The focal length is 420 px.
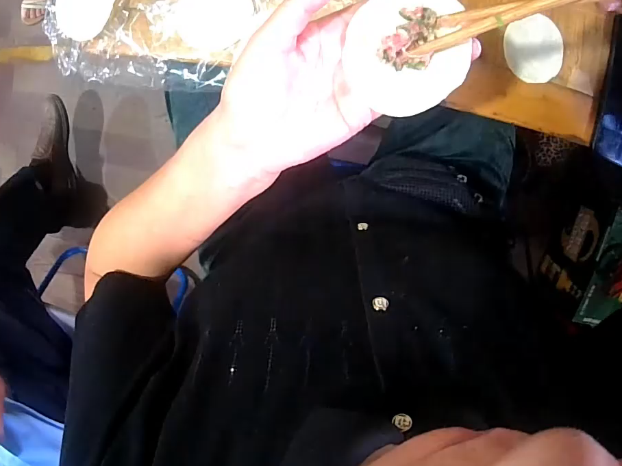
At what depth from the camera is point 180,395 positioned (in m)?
0.231

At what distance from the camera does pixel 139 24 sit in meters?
0.371

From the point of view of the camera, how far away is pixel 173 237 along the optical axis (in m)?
0.314

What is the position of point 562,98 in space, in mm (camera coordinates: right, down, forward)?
(269, -131, 369)

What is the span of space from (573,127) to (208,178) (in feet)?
1.238

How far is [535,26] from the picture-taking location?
0.346 metres

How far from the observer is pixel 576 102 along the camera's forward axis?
0.370 m

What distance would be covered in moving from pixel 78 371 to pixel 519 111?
46.3 cm

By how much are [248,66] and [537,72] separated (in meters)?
0.309

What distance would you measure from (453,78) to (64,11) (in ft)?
1.328

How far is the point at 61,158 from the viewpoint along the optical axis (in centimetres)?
93.8

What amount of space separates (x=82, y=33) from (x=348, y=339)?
0.395 m

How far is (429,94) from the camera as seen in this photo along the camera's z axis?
22.6 centimetres

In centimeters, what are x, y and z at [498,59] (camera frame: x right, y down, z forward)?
(19.1, -16.6, 36.2)

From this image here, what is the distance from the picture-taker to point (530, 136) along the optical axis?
902 millimetres

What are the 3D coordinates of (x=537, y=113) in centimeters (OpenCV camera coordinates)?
(23.8, -11.6, 37.7)

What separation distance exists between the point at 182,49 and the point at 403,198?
0.877 feet

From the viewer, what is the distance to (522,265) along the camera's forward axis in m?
1.075
